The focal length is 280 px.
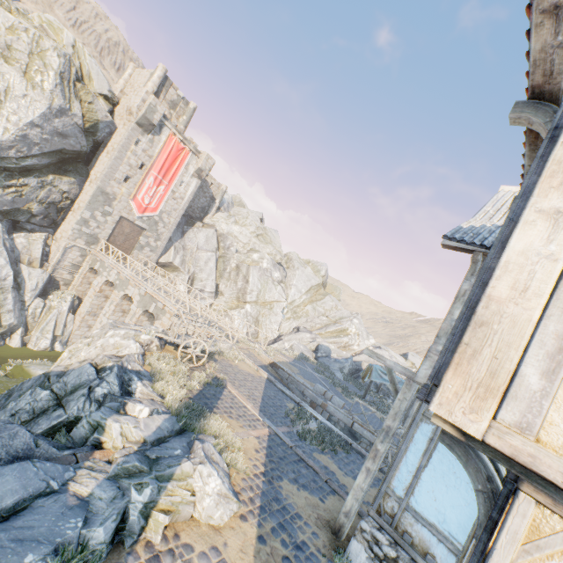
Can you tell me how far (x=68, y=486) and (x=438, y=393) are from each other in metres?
5.42

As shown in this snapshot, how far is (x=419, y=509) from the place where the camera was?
220 inches

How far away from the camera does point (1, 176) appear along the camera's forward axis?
19812mm

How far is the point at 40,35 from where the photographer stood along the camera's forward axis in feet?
65.7

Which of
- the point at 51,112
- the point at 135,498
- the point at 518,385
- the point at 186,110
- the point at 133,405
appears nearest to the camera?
the point at 518,385

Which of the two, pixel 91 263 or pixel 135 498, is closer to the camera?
pixel 135 498

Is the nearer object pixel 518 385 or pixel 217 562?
pixel 518 385

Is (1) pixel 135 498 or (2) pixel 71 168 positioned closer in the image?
(1) pixel 135 498

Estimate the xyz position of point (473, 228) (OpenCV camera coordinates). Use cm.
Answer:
(433, -120, 634)

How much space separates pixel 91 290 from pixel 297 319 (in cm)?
2373

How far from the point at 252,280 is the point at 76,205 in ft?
67.6

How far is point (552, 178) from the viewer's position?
183 cm

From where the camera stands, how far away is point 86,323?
24.9 metres

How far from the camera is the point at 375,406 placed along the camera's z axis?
22.6 m

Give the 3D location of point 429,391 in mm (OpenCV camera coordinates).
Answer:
(1063, 786, 2020)

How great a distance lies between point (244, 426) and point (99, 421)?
460 cm

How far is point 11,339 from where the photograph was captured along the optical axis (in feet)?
69.2

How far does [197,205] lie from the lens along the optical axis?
37406 millimetres

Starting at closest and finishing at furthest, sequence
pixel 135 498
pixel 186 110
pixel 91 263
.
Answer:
pixel 135 498 < pixel 91 263 < pixel 186 110

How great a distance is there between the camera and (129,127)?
2498 centimetres

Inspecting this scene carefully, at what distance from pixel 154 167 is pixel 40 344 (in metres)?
18.2

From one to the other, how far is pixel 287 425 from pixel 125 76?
39918 mm

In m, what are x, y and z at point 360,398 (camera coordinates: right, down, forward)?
(6.41, 9.49, 22.92)
